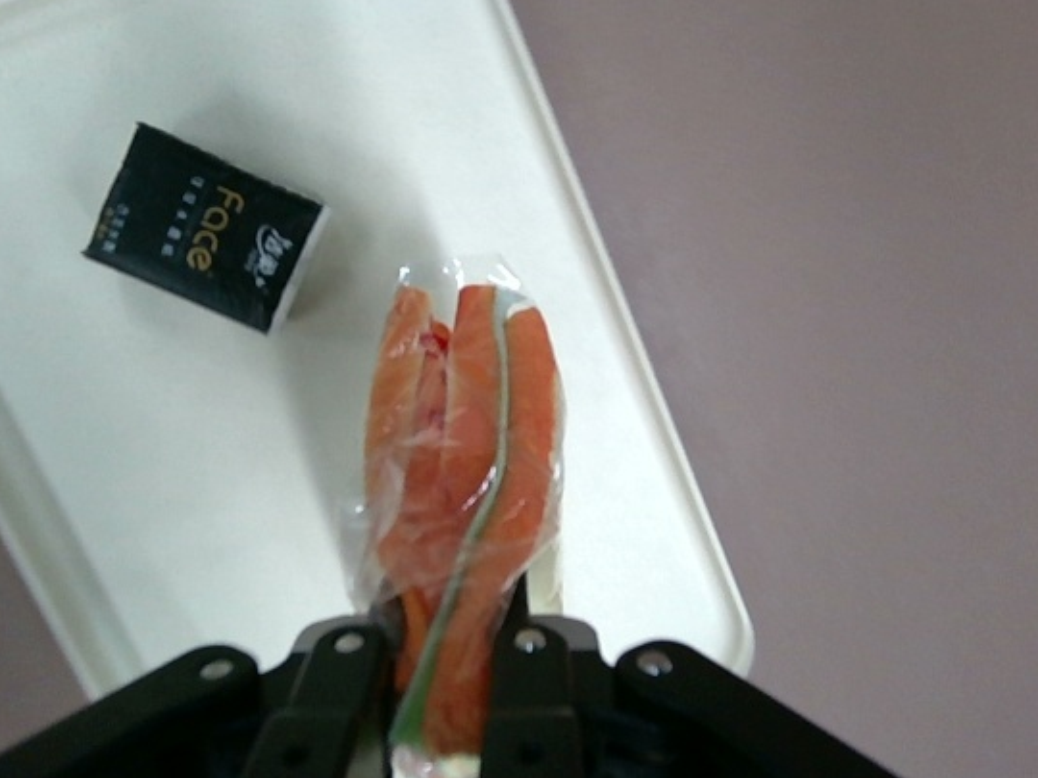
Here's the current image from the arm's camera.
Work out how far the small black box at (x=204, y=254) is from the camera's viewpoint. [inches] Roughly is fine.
11
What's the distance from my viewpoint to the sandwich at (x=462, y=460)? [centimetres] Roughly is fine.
14
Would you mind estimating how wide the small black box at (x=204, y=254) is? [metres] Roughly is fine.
0.05
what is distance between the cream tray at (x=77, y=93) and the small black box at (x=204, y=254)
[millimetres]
91
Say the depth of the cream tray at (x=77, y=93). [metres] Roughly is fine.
0.29
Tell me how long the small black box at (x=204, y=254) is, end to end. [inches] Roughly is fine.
3
